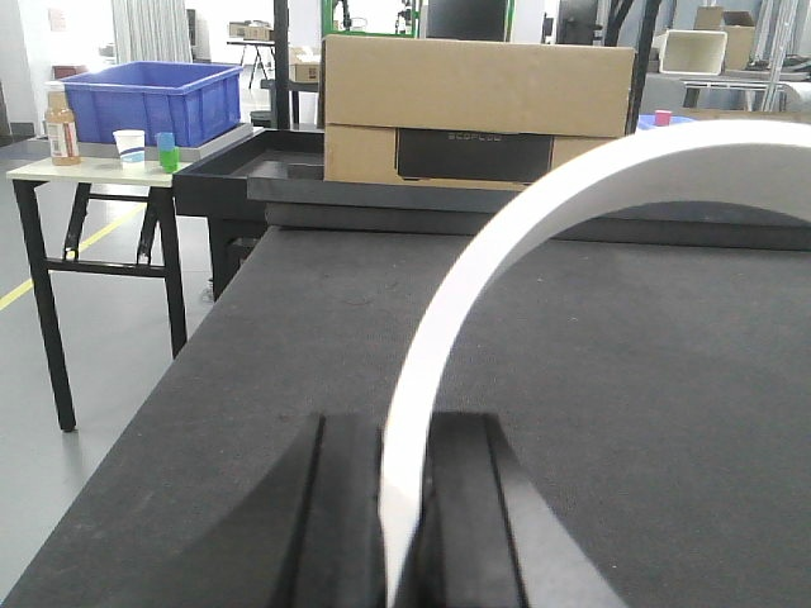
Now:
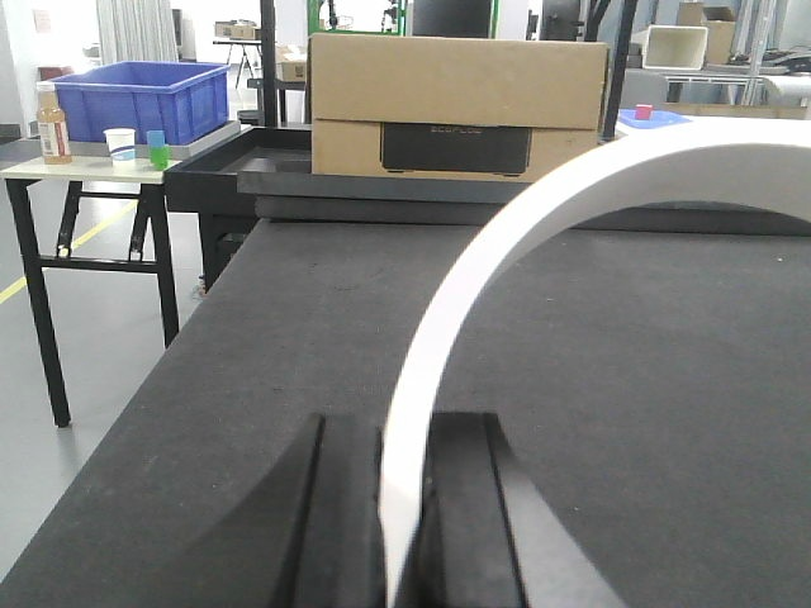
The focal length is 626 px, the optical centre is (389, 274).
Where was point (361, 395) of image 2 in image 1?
[374, 424]
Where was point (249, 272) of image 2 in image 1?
[257, 284]
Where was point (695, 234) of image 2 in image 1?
[724, 249]
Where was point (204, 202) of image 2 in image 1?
[214, 206]
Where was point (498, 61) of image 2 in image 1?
[519, 65]
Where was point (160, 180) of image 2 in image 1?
[169, 183]
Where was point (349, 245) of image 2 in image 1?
[361, 255]
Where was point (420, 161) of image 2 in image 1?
[436, 169]
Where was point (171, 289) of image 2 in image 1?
[179, 295]
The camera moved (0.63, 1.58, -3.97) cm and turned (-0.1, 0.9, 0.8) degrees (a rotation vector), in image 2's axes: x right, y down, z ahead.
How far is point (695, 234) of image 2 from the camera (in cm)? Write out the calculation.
Same point in image 1: (724, 249)
Lens distortion: small
Without the rotation = (724, 249) rotated by (0.1, -0.9, -0.8) degrees = (711, 244)
Disparity in x = 711 - 695 = 16 px
Pixels from centre = 711 - 389 = 322 px
Depth = (focal length · move right - pixels from centre · move ahead) / disparity = (626 · 0.63 - 322 · (-3.97)) / 16 = (394.38 - (-1278.34)) / 16 = 1672.72 / 16 = 104.5 cm
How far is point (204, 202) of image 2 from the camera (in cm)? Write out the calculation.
Same point in image 1: (214, 206)
Lens distortion: small
Without the rotation = (214, 206) rotated by (0.1, -0.9, -0.8) degrees = (202, 207)
Disparity in y = 207 - 202 = 5 px, too small to triangulate
Estimated depth ≈ 144.6 cm
